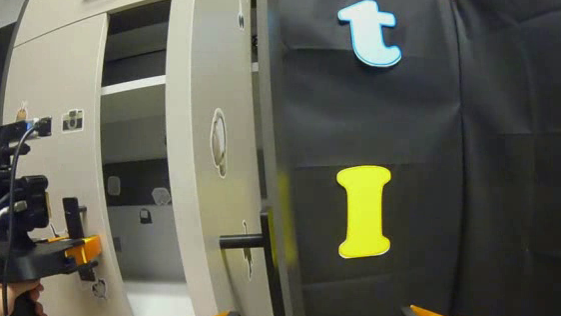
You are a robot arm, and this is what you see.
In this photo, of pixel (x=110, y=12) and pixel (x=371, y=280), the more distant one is pixel (x=371, y=280).
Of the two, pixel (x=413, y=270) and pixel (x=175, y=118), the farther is pixel (x=413, y=270).
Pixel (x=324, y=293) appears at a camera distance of 70.7 cm.
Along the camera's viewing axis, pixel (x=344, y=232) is 70.7 cm out.
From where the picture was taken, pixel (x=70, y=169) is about 30.9 cm away.
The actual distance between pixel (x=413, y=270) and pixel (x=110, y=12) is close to 93.0 cm.
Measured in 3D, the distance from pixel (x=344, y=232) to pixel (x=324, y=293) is 19.7 cm.
